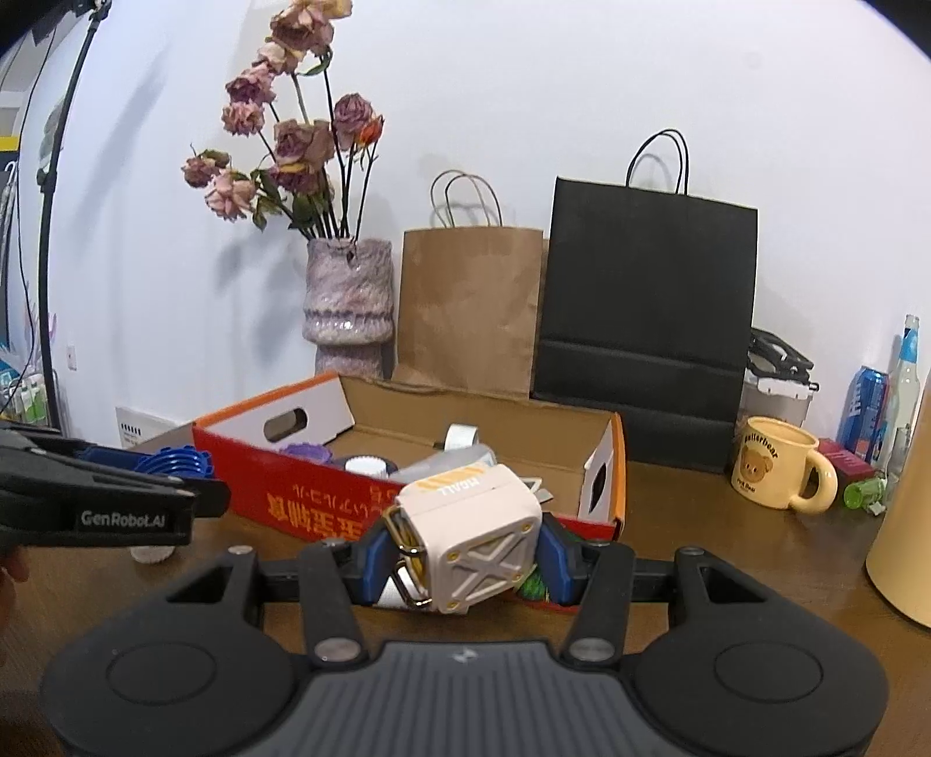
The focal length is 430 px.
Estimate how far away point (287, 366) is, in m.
0.757
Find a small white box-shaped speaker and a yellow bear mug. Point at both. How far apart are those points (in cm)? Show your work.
Small white box-shaped speaker: pixel (476, 519), depth ≈ 12.3 cm
Yellow bear mug: pixel (777, 458), depth ≈ 37.0 cm
Difference in the image plane ≈ 32.5 cm
Depth difference = 37.0 - 12.3 = 24.7 cm
Straight-line distance = √(difference in the image plane² + depth difference²) = √(32.5² + 24.7²) = 40.8 cm
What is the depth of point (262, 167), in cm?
65.3
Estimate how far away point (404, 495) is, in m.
0.131
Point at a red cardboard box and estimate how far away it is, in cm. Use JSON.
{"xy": [574, 448], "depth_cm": 44.7}
